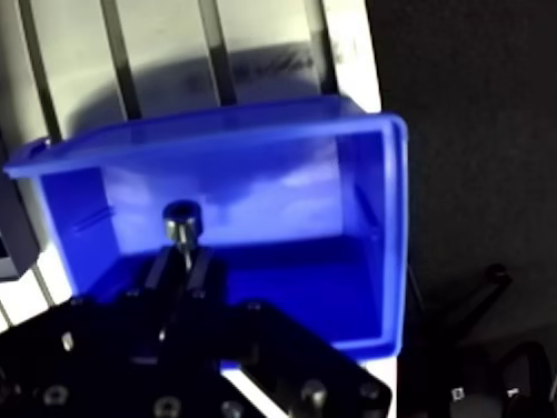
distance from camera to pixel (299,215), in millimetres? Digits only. 229
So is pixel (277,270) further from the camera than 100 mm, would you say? yes
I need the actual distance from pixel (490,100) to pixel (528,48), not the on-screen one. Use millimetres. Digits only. 212
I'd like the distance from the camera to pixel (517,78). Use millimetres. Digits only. 1069
